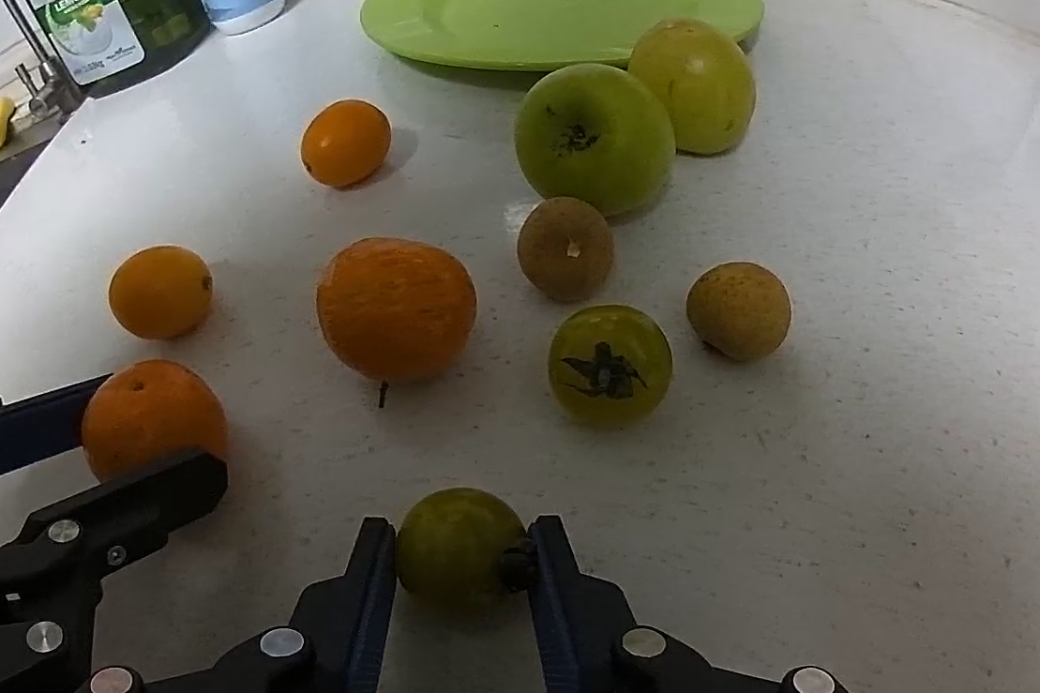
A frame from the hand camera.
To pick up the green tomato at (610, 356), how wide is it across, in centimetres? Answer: 2.9 centimeters
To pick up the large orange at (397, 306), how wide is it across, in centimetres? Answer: 4.0 centimeters
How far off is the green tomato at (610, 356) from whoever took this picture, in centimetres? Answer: 12.7 centimeters
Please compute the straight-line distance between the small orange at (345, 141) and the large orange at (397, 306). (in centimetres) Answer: 9.5 centimeters
